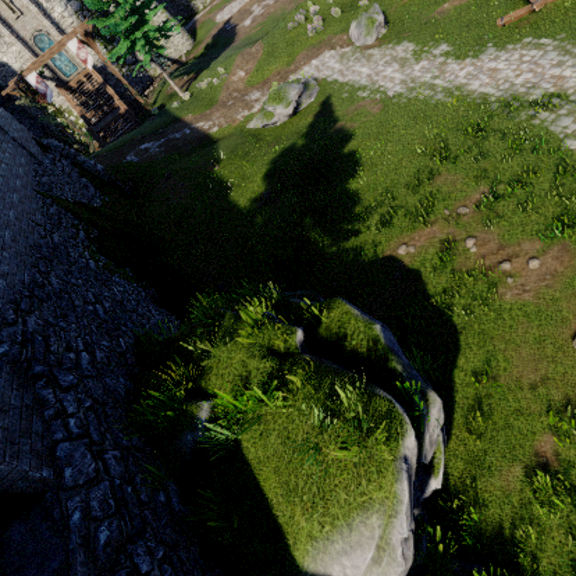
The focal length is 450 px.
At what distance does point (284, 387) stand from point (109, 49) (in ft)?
146

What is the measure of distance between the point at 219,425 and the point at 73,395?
2734 millimetres

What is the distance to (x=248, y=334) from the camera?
8.60 m

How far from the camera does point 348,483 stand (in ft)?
20.4

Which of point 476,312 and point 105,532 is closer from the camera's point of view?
point 105,532

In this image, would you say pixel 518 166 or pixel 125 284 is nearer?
pixel 518 166

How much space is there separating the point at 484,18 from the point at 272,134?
35.9 ft

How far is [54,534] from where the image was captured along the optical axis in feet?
20.3

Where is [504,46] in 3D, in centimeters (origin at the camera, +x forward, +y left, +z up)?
(1645, -839, 933)

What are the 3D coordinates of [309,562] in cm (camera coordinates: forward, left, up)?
(594, -30, -361)

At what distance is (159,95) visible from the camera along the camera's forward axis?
121 ft

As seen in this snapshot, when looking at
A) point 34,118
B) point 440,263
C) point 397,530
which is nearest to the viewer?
point 397,530

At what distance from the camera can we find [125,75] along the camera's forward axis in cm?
4264

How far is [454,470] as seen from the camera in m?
8.65

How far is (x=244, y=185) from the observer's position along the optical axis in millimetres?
19001

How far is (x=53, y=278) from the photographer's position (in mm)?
11232

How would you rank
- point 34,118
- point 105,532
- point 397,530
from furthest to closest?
point 34,118, point 105,532, point 397,530

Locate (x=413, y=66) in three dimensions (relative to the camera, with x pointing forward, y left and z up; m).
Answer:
(19.33, -5.67, 9.93)

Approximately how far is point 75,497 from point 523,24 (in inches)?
812

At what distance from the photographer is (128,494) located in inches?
278

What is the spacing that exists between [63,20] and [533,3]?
3833 cm

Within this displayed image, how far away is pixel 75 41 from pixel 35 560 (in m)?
34.9

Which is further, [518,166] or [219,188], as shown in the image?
[219,188]
